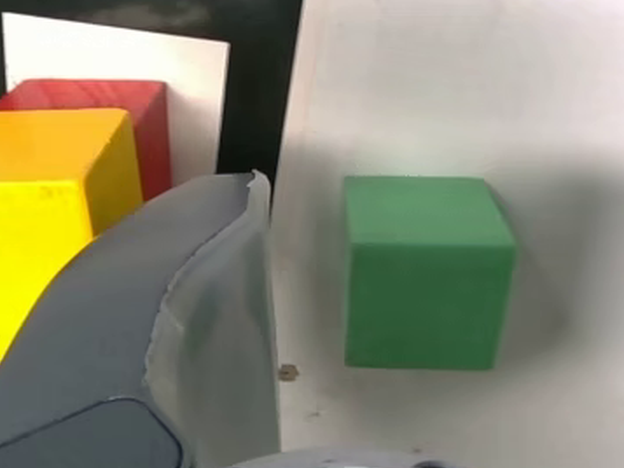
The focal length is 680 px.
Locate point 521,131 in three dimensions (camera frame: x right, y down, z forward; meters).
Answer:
(0.058, -0.028, 0.194)

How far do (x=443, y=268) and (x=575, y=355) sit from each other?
0.090 meters

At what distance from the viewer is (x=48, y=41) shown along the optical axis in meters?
0.180

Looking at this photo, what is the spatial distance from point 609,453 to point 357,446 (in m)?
0.091

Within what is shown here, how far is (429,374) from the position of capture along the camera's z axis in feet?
0.778

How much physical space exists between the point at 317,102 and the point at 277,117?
1.2 cm

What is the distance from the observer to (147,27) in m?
0.179

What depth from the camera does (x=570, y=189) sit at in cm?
20.3

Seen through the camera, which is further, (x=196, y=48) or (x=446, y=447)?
(x=446, y=447)

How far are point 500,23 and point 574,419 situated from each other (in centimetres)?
14.4

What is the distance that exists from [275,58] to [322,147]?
0.029m

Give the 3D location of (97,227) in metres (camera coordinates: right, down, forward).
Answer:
(-0.039, -0.001, 0.121)

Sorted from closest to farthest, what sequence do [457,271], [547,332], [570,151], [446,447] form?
[457,271], [570,151], [547,332], [446,447]

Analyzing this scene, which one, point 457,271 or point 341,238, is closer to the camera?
point 457,271

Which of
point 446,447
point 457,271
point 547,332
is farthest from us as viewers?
point 446,447

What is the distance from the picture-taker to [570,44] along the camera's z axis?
18.3 cm

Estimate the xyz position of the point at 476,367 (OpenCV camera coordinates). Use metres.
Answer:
(0.043, 0.035, 0.183)

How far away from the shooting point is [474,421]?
0.810ft

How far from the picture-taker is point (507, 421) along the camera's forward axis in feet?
0.810

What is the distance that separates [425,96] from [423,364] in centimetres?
7.2

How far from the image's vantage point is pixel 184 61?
0.602 feet

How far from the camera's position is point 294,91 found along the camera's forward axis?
7.40 inches

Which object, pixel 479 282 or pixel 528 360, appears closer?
pixel 479 282
